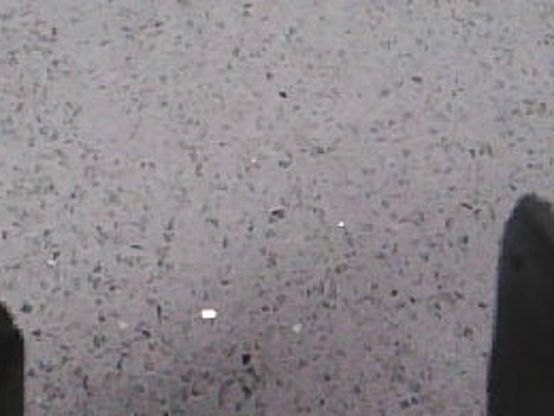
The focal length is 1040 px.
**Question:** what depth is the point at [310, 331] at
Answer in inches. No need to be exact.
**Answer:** It's 11in away.

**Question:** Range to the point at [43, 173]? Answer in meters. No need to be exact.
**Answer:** Its depth is about 0.30m.

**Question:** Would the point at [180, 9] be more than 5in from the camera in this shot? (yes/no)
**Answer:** Yes.

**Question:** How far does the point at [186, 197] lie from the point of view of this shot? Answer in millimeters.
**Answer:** Roughly 297mm from the viewpoint.

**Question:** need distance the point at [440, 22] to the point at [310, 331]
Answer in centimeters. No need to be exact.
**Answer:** They're about 11cm apart.

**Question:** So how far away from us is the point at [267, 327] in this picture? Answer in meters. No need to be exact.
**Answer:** It's roughly 0.29m from the lens.

